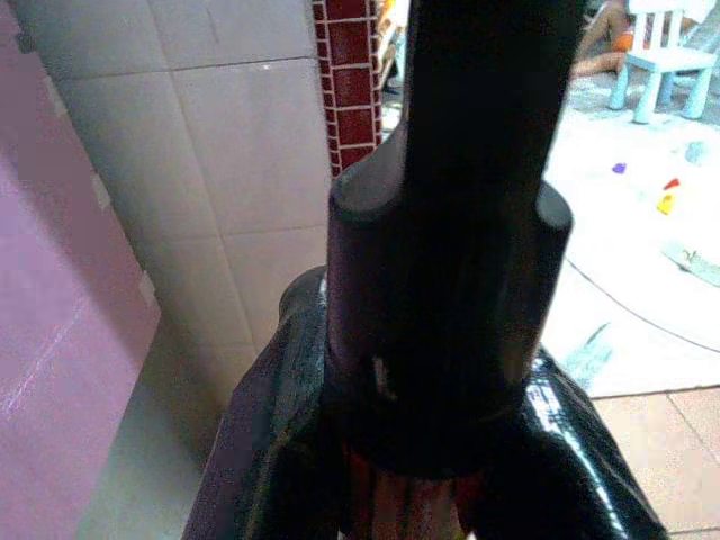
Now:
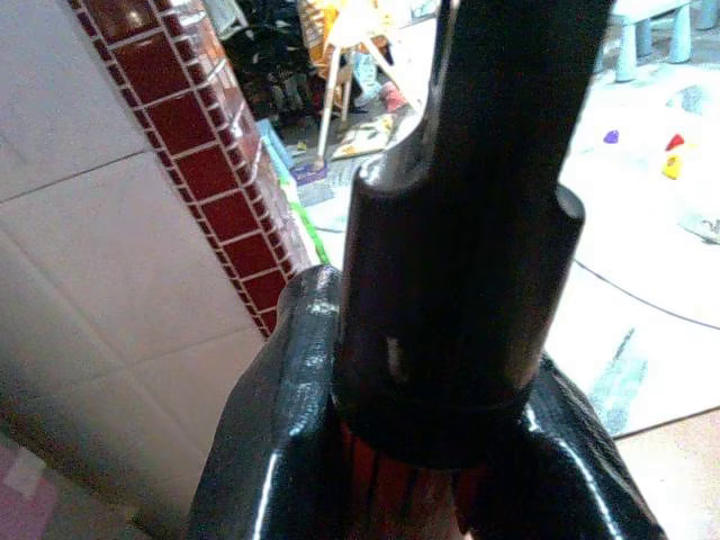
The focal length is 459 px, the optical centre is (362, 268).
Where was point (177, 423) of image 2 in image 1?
[240, 296]
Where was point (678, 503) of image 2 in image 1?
hidden
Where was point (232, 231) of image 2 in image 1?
[352, 138]
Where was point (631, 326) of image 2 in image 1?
[607, 321]
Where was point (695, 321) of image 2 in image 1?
[659, 327]
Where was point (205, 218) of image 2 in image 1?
[336, 123]
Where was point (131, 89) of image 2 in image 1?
[323, 6]
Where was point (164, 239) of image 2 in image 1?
[296, 132]
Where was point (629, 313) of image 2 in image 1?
[607, 310]
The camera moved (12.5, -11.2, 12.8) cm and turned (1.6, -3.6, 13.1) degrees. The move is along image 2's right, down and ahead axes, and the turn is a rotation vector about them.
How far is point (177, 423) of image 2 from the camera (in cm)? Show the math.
In image 1: (240, 296)
Lens distortion: small
Without the rotation = (240, 296) rotated by (-1.6, 3.6, -13.1) degrees = (281, 332)
Shift in x = 281 - 177 = 104 px
Pixels from centre = 281 - 362 = -81 px
Depth = (focal length * move right - pixels from centre * move ahead) / shift = (459 * 12.5 - (-81) * 12.8) / 104 = (5737.5 - (-1036.8)) / 104 = 6774.3 / 104 = 65.1 cm
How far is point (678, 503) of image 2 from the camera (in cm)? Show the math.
In image 1: hidden, so can't triangulate
Estimated depth ≈ 72.7 cm
